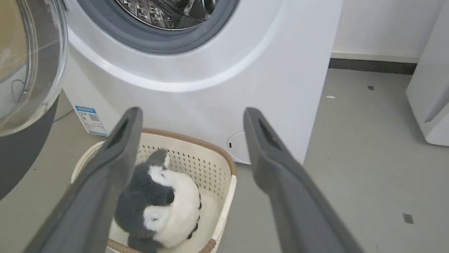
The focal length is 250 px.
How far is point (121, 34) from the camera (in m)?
0.523
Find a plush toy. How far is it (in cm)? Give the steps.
Location: (158, 205)
Opposite edges: (124, 231), (192, 179)
Size in pixels = √((192 - 124)² + (231 - 179)²) = 86 px
Actual size ≈ 15.3 cm
Depth = focal length · actual size / size in pixels = 250 · 15.3 / 86 = 44.5 cm
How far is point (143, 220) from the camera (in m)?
0.408
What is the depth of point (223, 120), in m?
0.545
